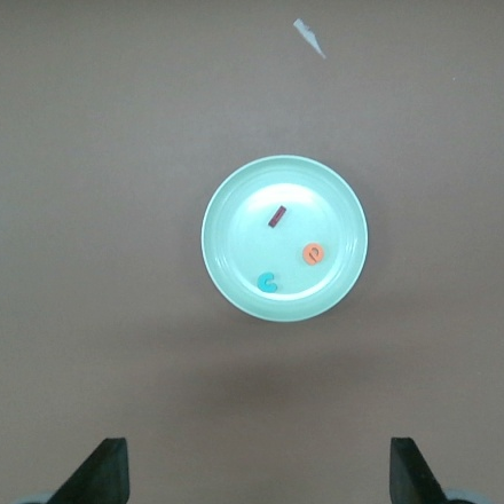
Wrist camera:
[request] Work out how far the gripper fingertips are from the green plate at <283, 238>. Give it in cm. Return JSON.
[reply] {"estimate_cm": 39.7}
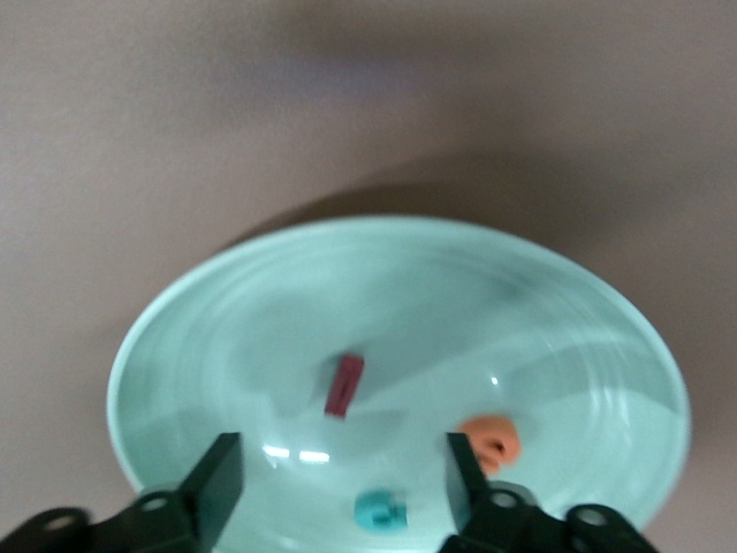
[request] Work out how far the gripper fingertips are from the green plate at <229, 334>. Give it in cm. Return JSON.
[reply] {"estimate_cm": 6.0}
